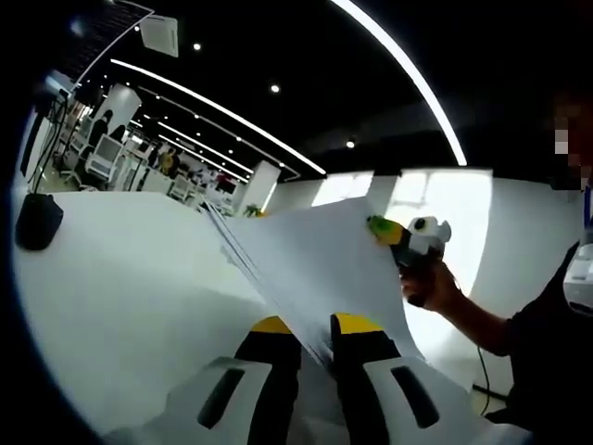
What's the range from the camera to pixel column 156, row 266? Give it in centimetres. The camera is 21.3 cm from pixel column 156, row 266.
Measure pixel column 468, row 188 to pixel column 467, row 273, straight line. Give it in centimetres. I'd say 141.6 cm.
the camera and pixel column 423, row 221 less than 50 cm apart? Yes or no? yes
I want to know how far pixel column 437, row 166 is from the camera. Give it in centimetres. That's 301.3 cm.
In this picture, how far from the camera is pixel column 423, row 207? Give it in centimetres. Estimated at 294.4 cm.
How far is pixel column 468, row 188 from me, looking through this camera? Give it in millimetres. The depth is 2373 mm.
